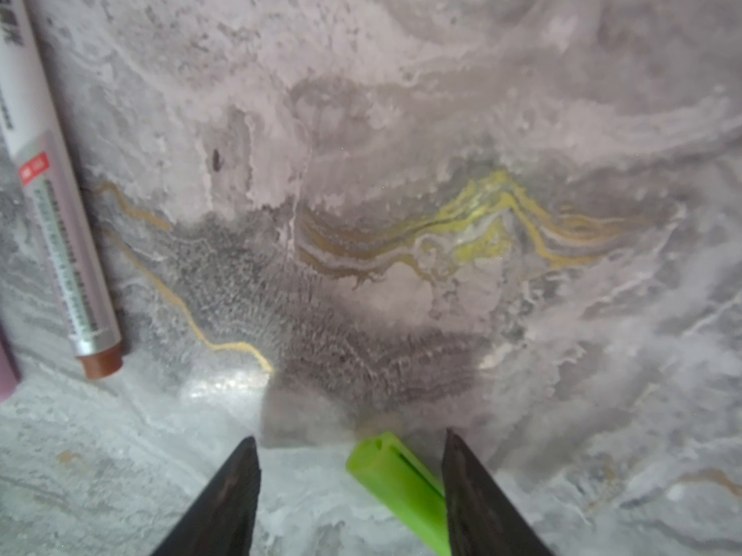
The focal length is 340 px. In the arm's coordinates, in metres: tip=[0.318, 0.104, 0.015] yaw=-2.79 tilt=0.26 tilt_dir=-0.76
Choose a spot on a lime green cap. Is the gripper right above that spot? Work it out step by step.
Lime green cap: pixel (399, 486)
Spot straight below the gripper: (345, 448)
Offset right in the image ≈ 0.016 m
Offset up in the image ≈ -0.004 m
Image right, in the arm's axes = (cos(yaw), sin(yaw)) = (cos(-2.79), sin(-2.79)) = (-0.939, -0.344)
Image up, in the arm's axes = (-sin(yaw), cos(yaw)) = (0.344, -0.939)
Move = offset right × image right + offset up × image up = 0.016 × (-0.939, -0.344) + (-0.004) × (0.344, -0.939) = (-0.016, -0.002) m
New position = tip + move = (0.318, 0.104) + (-0.016, -0.002) = (0.302, 0.102) m
Length of the move = √((-0.016)² + (-0.002)²) = 0.016 m
Lined up (within 0.02 m)? 0.016 < 0.02, so yes
